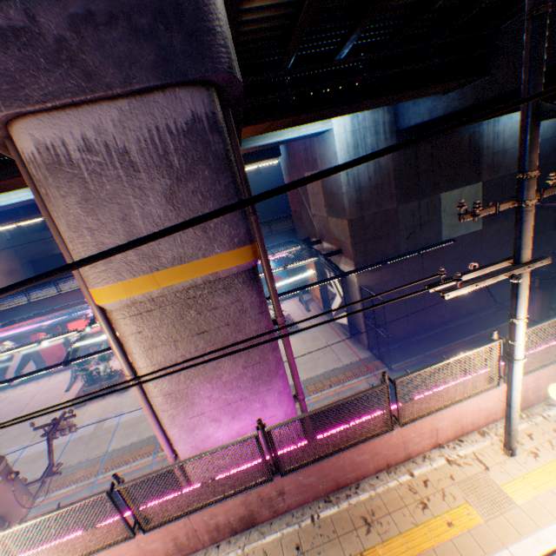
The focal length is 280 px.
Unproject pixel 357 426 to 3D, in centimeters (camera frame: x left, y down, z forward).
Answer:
(-168, 313, 587)

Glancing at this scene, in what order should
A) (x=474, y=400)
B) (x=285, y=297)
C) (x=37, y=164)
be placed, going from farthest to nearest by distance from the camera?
(x=285, y=297)
(x=474, y=400)
(x=37, y=164)

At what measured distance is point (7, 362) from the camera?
82.4 ft

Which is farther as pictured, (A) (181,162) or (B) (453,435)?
(B) (453,435)

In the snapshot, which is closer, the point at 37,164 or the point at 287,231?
the point at 37,164

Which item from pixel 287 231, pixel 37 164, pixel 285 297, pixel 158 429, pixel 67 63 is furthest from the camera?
pixel 285 297

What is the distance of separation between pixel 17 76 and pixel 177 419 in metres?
6.67

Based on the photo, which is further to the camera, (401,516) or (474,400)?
(474,400)

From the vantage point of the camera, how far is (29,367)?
2569cm

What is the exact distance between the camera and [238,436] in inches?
268

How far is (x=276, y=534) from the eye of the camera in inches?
208

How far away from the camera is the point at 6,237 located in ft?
131

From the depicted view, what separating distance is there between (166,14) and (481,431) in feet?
32.1

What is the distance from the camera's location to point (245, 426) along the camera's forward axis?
6781mm

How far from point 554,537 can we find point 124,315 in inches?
320

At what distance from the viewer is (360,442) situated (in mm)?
5398

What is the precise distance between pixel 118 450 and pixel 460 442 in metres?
17.7

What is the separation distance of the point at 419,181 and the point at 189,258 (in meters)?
15.8

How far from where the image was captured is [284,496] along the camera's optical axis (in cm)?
542

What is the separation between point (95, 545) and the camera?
4688mm

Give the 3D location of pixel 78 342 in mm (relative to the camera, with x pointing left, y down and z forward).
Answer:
(10276, 3336, 14328)

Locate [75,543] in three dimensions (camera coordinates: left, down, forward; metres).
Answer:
(3.34, 4.37, 4.58)

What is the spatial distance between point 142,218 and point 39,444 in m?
21.9
